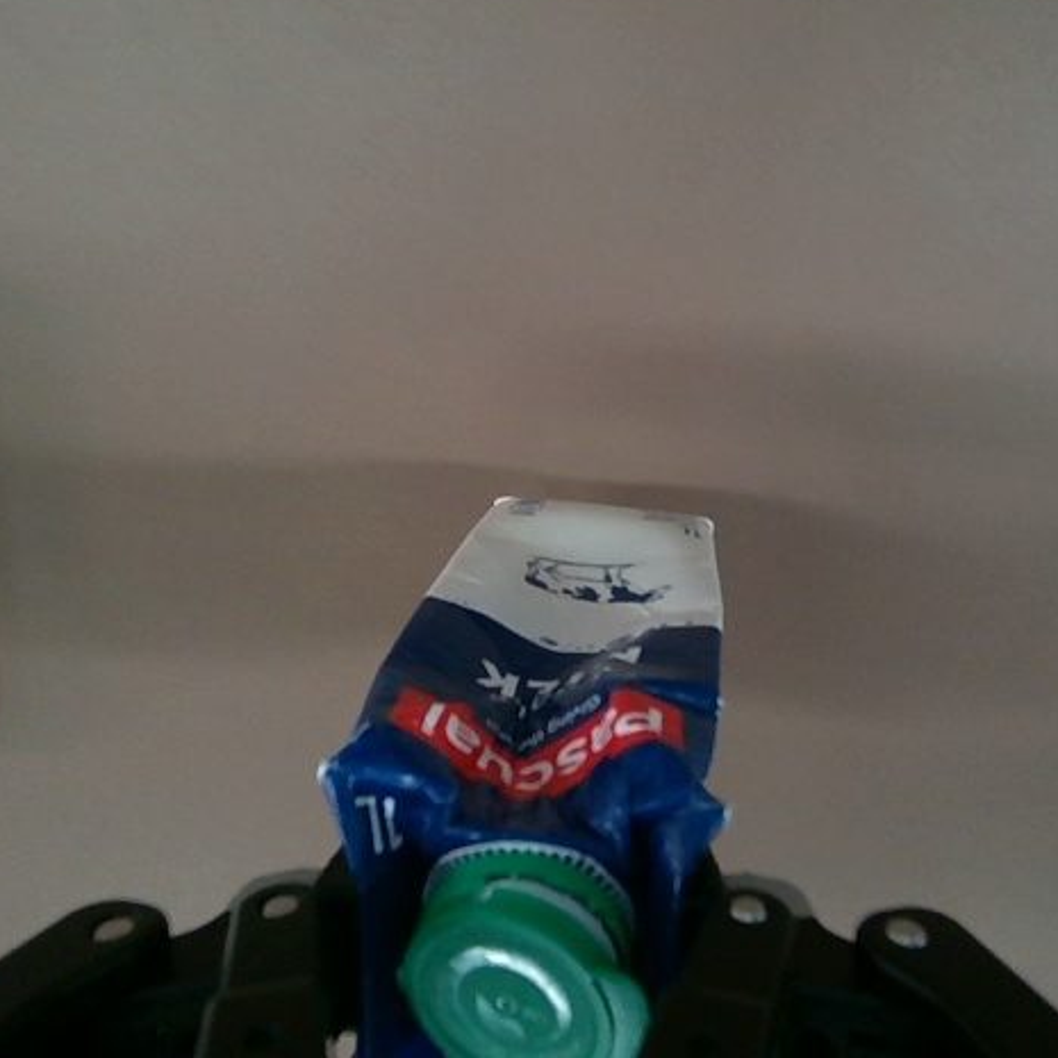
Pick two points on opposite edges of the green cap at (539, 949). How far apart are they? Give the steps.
Physical size ≈ 2.9 cm
Endpoints: (408, 949), (629, 949)
Size in pixels = 629 - 408 = 221 px
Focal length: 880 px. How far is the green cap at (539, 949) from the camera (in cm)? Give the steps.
Distance from the camera = focal length * physical size / size in pixels = 880 * 2.9 / 221 = 11.5 cm
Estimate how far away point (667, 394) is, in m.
0.366
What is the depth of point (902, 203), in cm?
34.4
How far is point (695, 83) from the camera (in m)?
0.326
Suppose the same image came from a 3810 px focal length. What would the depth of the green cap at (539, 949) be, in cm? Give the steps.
Distance from the camera = focal length * physical size / size in pixels = 3810 * 2.9 / 221 = 50.0 cm
